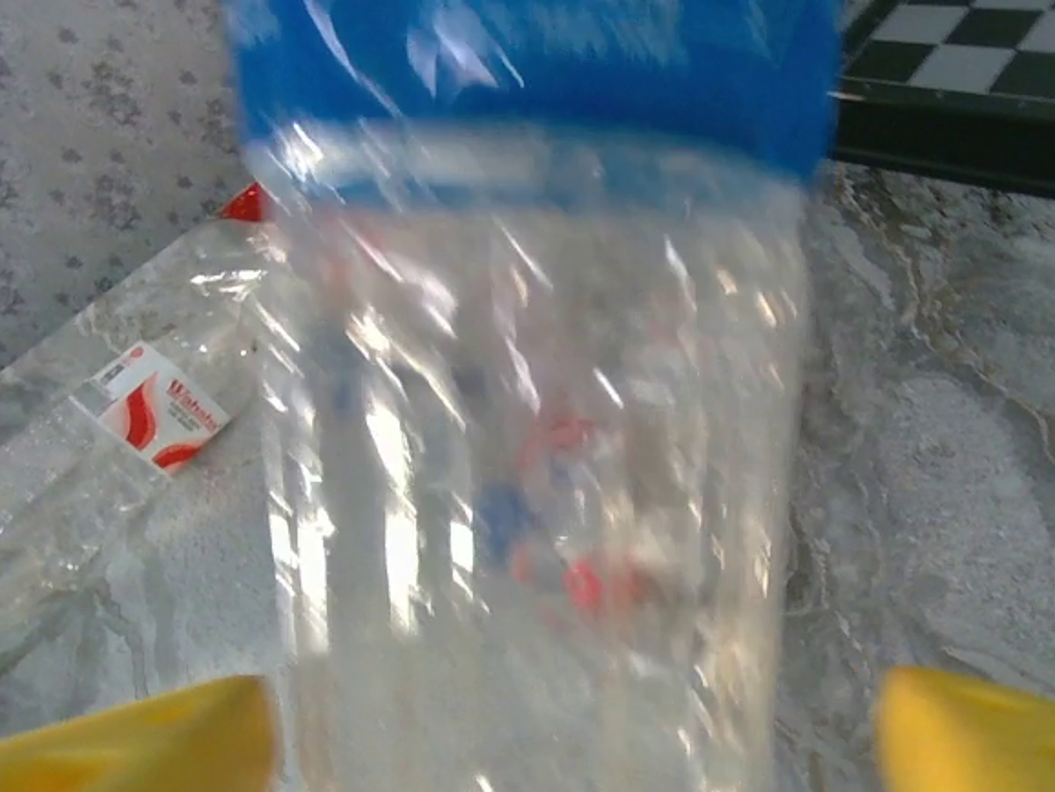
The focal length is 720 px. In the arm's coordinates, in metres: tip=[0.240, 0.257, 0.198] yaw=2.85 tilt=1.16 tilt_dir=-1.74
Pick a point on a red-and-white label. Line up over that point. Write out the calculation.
Red-and-white label: pixel (152, 406)
Going straight down, the gripper lands: below the picture
Error right in the picture: about -0.268 m
Error up in the picture: about 0.231 m
Picture right, in the arm's axes = (cos(yaw), sin(yaw)) = (cos(2.85), sin(2.85)) = (-0.958, 0.287)
Picture up, in the arm's axes = (-sin(yaw), cos(yaw)) = (-0.287, -0.958)
Move = error right * picture right + error up * picture up = -0.268 * (-0.958, 0.287) + 0.231 * (-0.287, -0.958) = (0.190, -0.298) m
Goal = tip + move = (0.240, 0.257) + (0.190, -0.298) = (0.430, -0.041) m
Distance to move = sqrt(0.190^2 + (-0.298)^2) = 0.353 m
Lined up to begin with (within 0.02 m)? 0.353 >= 0.02, so no
